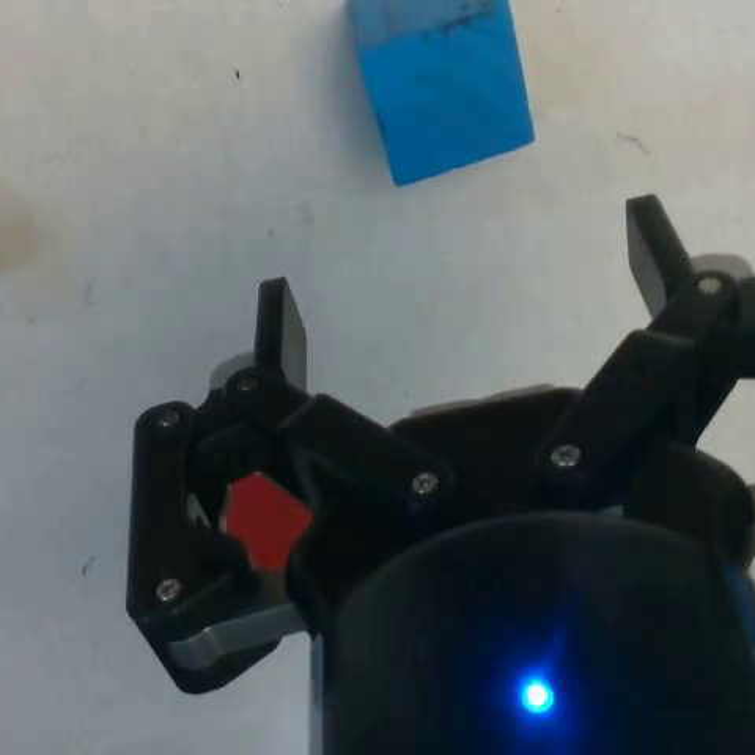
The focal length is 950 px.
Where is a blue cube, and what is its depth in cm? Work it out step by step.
Pixel: (439, 58)
Edges: (369, 94), (519, 60)
Size in pixels = √((519 − 369)² + (94 − 60)²) = 154 px
Real size ≈ 4.8 cm
Distance from the camera = focal length × real size ÷ size in pixels = 950 × 4.8 ÷ 154 = 29.6 cm
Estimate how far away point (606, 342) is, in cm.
43.6
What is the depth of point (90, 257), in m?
0.393
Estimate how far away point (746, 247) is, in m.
0.409
